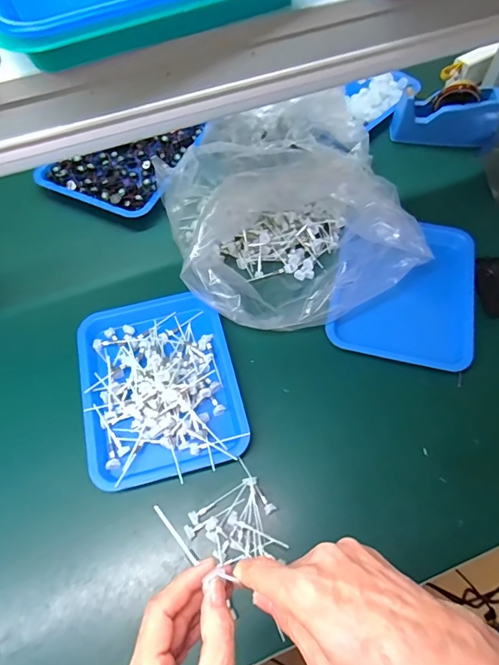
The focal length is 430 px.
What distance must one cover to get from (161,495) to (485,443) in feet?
1.551

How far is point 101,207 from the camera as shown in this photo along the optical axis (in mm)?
836

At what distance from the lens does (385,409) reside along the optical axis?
0.667 meters

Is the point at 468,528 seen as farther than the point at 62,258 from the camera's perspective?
No

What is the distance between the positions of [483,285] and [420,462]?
0.341 meters

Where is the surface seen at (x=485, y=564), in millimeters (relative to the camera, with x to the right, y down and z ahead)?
(717, 707, 1321)

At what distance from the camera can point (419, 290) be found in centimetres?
75.0

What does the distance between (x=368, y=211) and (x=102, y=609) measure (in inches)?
26.55

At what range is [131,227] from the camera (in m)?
0.864

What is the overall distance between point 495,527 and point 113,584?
0.505m

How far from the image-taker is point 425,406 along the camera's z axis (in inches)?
26.41

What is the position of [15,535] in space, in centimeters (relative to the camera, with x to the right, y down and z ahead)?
(-31.2, 27.1, 58.0)

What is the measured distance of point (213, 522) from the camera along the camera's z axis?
1.881 ft

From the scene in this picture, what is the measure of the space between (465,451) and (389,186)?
1.410ft

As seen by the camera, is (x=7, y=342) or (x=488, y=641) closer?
(x=488, y=641)

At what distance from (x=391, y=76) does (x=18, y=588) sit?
1201 mm

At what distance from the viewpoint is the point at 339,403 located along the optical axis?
2.190ft

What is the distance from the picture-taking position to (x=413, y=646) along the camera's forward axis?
0.707 ft

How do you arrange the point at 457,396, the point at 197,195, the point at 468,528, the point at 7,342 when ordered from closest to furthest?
the point at 468,528
the point at 457,396
the point at 7,342
the point at 197,195

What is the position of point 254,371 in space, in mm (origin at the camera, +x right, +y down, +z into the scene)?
(7, 62, 690)

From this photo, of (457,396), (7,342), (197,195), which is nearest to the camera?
(457,396)

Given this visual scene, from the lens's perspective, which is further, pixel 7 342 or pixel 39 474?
pixel 7 342

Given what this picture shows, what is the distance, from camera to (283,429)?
2.128ft
